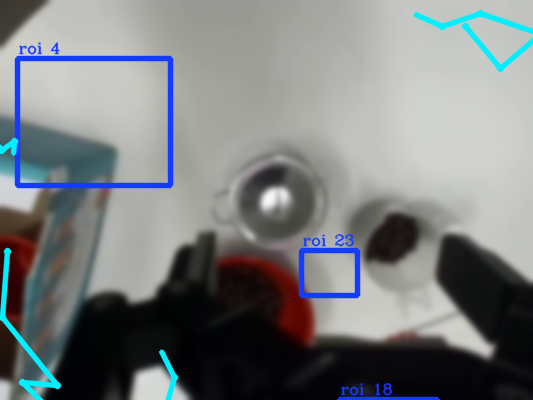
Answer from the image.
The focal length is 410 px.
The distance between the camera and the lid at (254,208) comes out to 426 millimeters.
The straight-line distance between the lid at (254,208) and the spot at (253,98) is 125 millimeters.
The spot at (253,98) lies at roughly 455 millimeters from the camera.
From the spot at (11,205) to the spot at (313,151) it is 306 millimeters.
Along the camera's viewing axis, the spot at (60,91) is 440 millimeters out.
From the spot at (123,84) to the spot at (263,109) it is 156 millimeters.
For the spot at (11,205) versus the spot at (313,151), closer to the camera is the spot at (11,205).
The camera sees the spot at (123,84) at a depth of 443 millimeters.
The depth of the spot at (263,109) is 458 millimeters.
